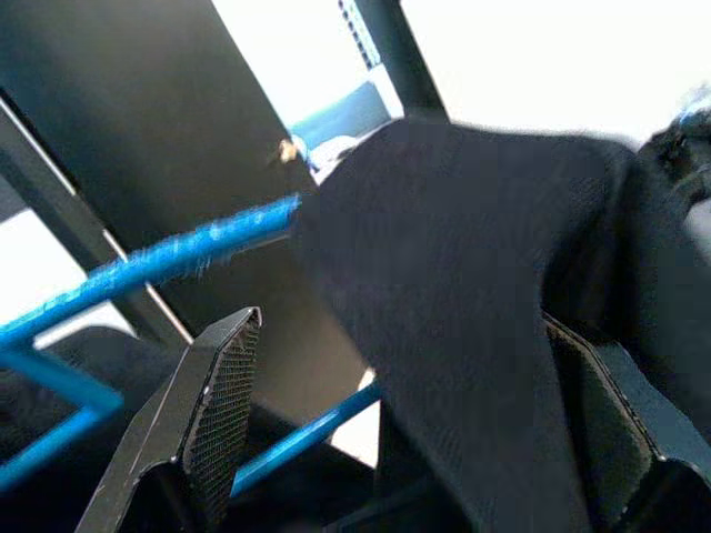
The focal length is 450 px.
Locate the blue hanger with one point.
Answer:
(168, 268)

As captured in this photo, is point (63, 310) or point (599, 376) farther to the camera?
point (63, 310)

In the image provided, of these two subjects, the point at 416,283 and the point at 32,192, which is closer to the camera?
the point at 416,283

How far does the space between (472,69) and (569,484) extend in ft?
3.035

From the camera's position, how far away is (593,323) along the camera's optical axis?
89mm

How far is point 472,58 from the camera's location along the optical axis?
34.78 inches

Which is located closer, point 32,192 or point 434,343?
point 434,343

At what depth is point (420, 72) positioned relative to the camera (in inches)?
34.90

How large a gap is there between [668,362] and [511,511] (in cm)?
4.6

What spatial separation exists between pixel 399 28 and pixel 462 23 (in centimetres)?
12.3

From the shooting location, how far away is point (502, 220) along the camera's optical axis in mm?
92

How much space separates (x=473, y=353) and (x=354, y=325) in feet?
0.082

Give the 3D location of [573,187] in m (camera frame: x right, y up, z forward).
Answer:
(0.043, 0.015, 0.090)

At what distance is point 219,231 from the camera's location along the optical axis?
10.7 cm

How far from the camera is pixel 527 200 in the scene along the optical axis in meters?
0.092

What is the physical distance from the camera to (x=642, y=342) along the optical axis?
0.091 metres

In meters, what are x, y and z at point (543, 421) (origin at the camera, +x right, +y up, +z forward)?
(0.034, -0.029, 0.084)

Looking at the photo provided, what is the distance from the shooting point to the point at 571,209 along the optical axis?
3.53 inches

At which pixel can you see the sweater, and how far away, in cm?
(466, 279), 8.8 cm
